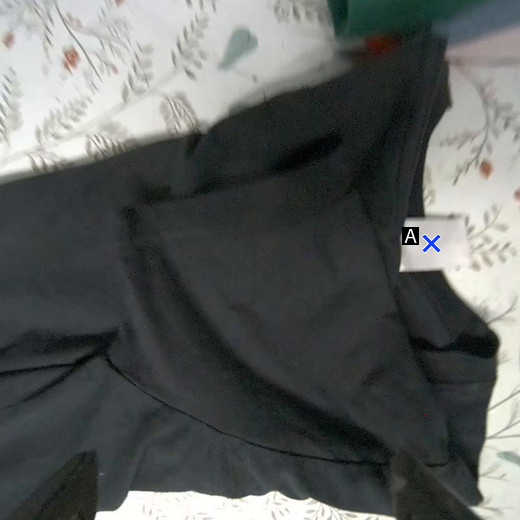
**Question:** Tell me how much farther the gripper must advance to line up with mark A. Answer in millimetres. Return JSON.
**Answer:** {"estimate_mm": 145}

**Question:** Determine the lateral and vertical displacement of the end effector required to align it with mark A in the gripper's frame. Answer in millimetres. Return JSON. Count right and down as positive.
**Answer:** {"right_mm": 125, "down_mm": -8}

